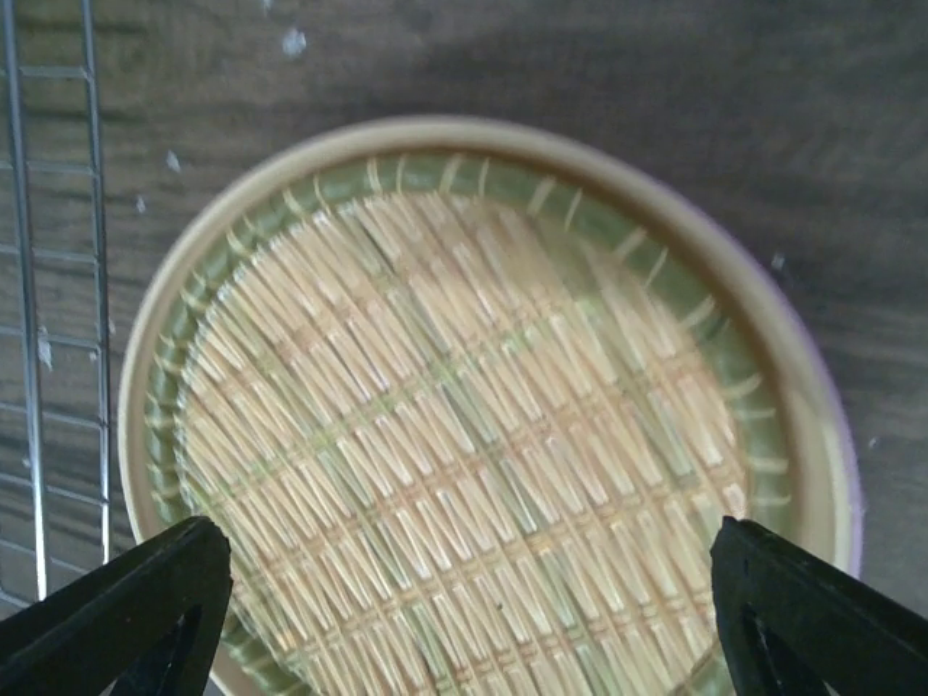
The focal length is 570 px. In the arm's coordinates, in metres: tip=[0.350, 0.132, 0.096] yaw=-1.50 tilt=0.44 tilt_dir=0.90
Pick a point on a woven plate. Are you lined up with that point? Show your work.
Woven plate: pixel (469, 384)
Going straight down, the gripper lands at: (542, 448)
Offset right in the picture ≈ -0.020 m
Offset up in the picture ≈ 0.016 m
Picture right, in the arm's axes = (cos(yaw), sin(yaw)) = (cos(-1.50), sin(-1.50)) = (0.071, -0.997)
Picture up, in the arm's axes = (-sin(yaw), cos(yaw)) = (0.997, 0.071)
Move = offset right · picture right + offset up · picture up = -0.020 · (0.071, -0.997) + 0.016 · (0.997, 0.071) = (0.015, 0.021) m
Goal = tip + move = (0.350, 0.132) + (0.015, 0.021) = (0.365, 0.153) m
Distance to move = √(0.015² + 0.021²) = 0.026 m
Lined up (within 0.02 m)? 0.026 ≥ 0.02, so no
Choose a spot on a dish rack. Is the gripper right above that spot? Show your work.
Dish rack: pixel (34, 496)
Going straight down, the gripper lands at: (542, 448)
Offset right in the picture ≈ -0.246 m
Offset up in the picture ≈ -0.061 m
Picture right, in the arm's axes = (cos(yaw), sin(yaw)) = (cos(-1.50), sin(-1.50)) = (0.071, -0.997)
Picture up, in the arm's axes = (-sin(yaw), cos(yaw)) = (0.997, 0.071)
Move = offset right · picture right + offset up · picture up = -0.246 · (0.071, -0.997) + (-0.061) · (0.997, 0.071) = (-0.078, 0.241) m
Goal = tip + move = (0.350, 0.132) + (-0.078, 0.241) = (0.272, 0.373) m
Distance to move = √((-0.078)² + 0.241²) = 0.253 m
Lined up (within 0.02 m)? 0.253 ≥ 0.02, so no
